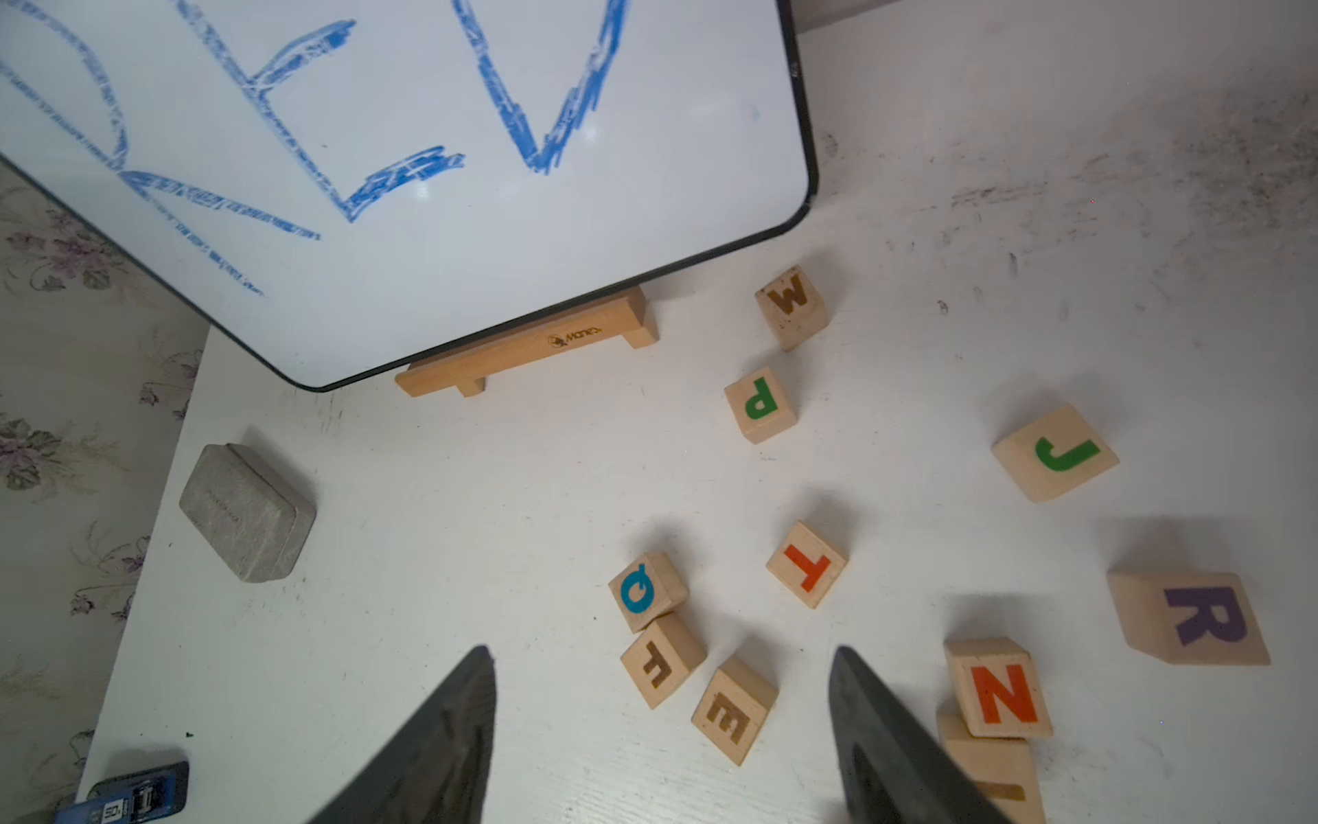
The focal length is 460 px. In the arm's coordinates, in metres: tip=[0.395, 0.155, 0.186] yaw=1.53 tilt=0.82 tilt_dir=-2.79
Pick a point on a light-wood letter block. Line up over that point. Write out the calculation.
Light-wood letter block: at (995, 679)
Where the gripper would land: (789, 598)
Error right in the picture: about 0.086 m
Error up in the picture: about -0.024 m
Picture right, in the arm's axes = (cos(yaw), sin(yaw)) = (cos(1.53), sin(1.53)) = (0.041, 0.999)
Picture up, in the arm's axes = (-sin(yaw), cos(yaw)) = (-0.999, 0.041)
Move = error right * picture right + error up * picture up = 0.086 * (0.041, 0.999) + (-0.024) * (-0.999, 0.041) = (0.028, 0.085) m
Target = tip + move = (0.395, 0.155) + (0.028, 0.085) = (0.423, 0.240) m
Length of the move = sqrt(0.028^2 + 0.085^2) = 0.089 m
Lined up before the move (within 0.02 m)? 0.089 >= 0.02, so no
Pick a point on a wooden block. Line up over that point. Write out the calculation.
Wooden block: at (1054, 453)
Where the gripper would land: (789, 598)
Error right in the picture: about 0.121 m
Error up in the picture: about 0.063 m
Picture right, in the arm's axes = (cos(yaw), sin(yaw)) = (cos(1.53), sin(1.53)) = (0.041, 0.999)
Picture up, in the arm's axes = (-sin(yaw), cos(yaw)) = (-0.999, 0.041)
Move = error right * picture right + error up * picture up = 0.121 * (0.041, 0.999) + 0.063 * (-0.999, 0.041) = (-0.058, 0.123) m
Target = tip + move = (0.395, 0.155) + (-0.058, 0.123) = (0.337, 0.278) m
Length of the move = sqrt((-0.058)^2 + 0.123^2) = 0.136 m
Lined up before the move (within 0.02 m)? 0.136 >= 0.02, so no
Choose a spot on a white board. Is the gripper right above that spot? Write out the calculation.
White board: at (382, 178)
Where the gripper would land: (789, 598)
Error right in the picture: about -0.177 m
Error up in the picture: about 0.198 m
Picture right, in the arm's axes = (cos(yaw), sin(yaw)) = (cos(1.53), sin(1.53)) = (0.041, 0.999)
Picture up, in the arm's axes = (-sin(yaw), cos(yaw)) = (-0.999, 0.041)
Move = error right * picture right + error up * picture up = -0.177 * (0.041, 0.999) + 0.198 * (-0.999, 0.041) = (-0.205, -0.169) m
Target = tip + move = (0.395, 0.155) + (-0.205, -0.169) = (0.190, -0.014) m
Length of the move = sqrt((-0.205)^2 + (-0.169)^2) = 0.266 m
Lined up (within 0.02 m)? 0.266 >= 0.02, so no
